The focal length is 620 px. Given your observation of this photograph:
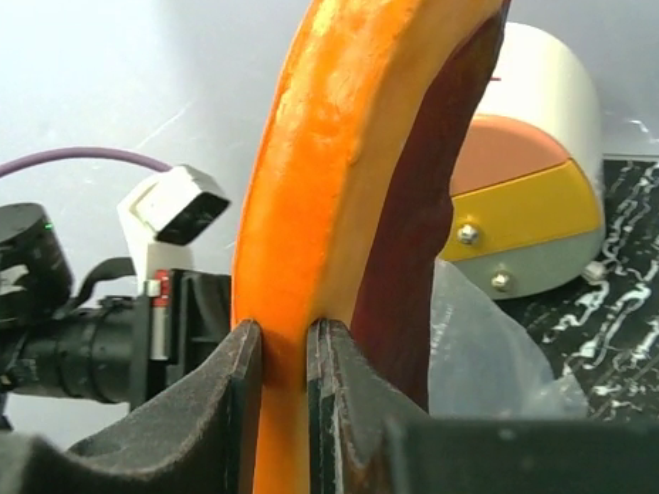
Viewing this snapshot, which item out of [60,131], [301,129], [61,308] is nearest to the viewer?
[301,129]

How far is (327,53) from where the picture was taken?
0.411 feet

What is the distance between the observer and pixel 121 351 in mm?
346

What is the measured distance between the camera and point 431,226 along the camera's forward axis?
0.168 m

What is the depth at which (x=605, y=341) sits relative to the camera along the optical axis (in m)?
0.590

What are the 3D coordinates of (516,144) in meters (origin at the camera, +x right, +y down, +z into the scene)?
(0.157, -0.087, 0.524)

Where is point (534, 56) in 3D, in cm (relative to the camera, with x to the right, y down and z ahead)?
(19.3, -18.0, 58.5)

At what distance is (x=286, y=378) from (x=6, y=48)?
0.690 metres

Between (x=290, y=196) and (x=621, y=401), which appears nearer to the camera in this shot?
(x=290, y=196)

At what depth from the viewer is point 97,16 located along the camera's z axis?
2.390ft

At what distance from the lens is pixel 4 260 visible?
1.068 feet

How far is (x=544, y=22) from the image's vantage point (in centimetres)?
70.5

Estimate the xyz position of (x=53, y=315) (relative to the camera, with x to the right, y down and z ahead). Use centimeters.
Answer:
(-16.5, 4.1, 36.2)

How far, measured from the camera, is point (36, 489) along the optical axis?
0.125 feet

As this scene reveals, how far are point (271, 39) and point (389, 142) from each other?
0.775 metres

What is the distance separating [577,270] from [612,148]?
8.89 inches

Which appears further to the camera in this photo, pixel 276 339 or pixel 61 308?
pixel 61 308

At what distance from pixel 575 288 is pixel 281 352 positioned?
22.77 inches

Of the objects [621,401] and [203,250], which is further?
[203,250]

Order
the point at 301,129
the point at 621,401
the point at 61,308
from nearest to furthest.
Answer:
the point at 301,129, the point at 61,308, the point at 621,401

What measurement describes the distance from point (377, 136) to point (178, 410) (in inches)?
2.77

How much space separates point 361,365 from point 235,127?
77.3 centimetres

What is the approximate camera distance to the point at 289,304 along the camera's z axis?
0.140 meters
